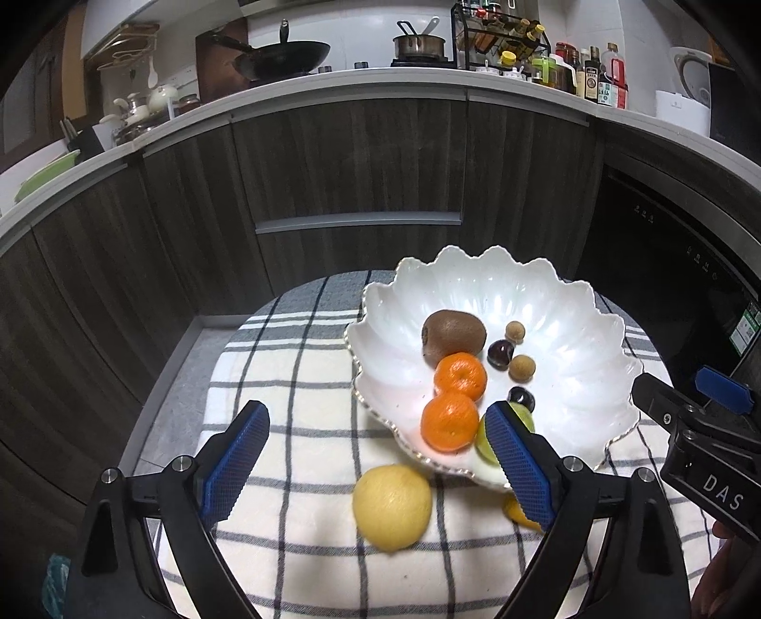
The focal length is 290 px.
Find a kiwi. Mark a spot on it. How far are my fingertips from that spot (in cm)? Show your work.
Where the fingertips would meet: at (376, 400), depth ≈ 13.1 cm
Kiwi: at (450, 332), depth ≈ 26.1 cm
Forward = object depth - fingertip depth = 26.1 - 13.1 = 13.0 cm
Right of the fingertips ≈ 6.7 cm
Down from the fingertips ≈ -2.7 cm
Straight-line distance = sqrt(forward^2 + right^2 + down^2) = sqrt(13.0^2 + 6.7^2 + (-2.7)^2) = 14.9 cm
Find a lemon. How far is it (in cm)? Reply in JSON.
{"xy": [392, 495], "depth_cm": 16.3}
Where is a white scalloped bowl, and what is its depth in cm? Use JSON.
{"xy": [580, 385], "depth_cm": 24.6}
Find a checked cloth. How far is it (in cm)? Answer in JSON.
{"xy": [289, 540], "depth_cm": 17.3}
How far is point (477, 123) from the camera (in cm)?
55.4
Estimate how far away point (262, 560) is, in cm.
15.7
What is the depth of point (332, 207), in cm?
73.6
